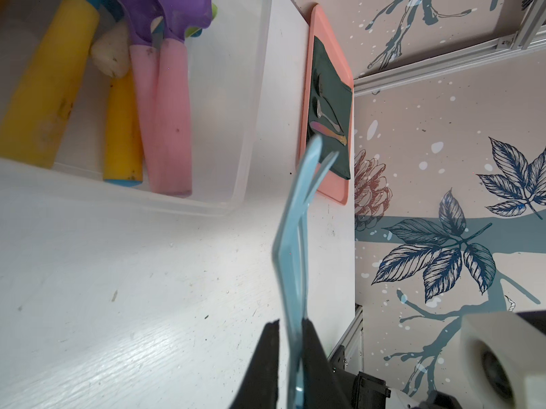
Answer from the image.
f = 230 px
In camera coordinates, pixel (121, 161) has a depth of 17.7cm.
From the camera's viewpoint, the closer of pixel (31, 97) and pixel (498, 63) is pixel (31, 97).
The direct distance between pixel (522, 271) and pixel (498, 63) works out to 52.3cm.
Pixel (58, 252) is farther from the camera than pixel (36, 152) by 3.1cm.
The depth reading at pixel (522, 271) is 55.5cm.
